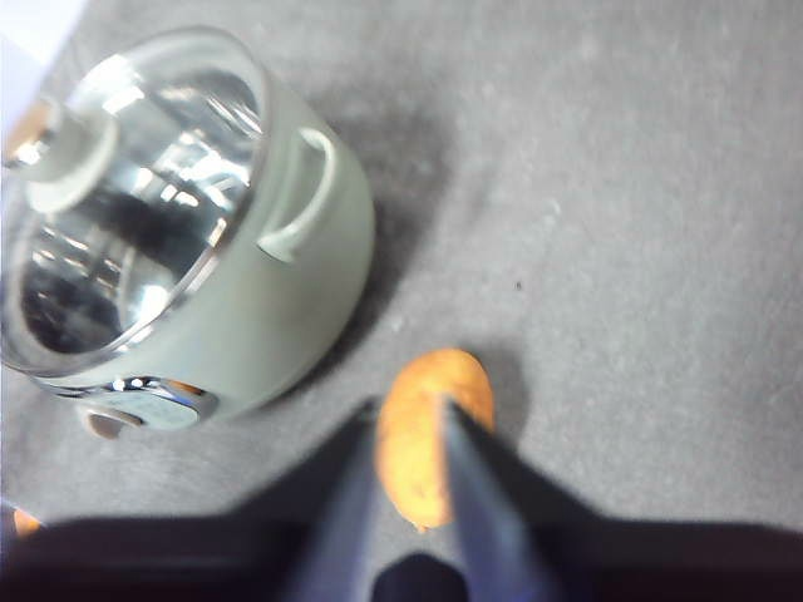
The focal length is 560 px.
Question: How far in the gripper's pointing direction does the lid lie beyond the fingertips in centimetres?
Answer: 30.2 centimetres in the pointing direction.

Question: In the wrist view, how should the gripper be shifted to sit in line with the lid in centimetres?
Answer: The offset is 20.3 centimetres to the left and 0.0 centimetres up.

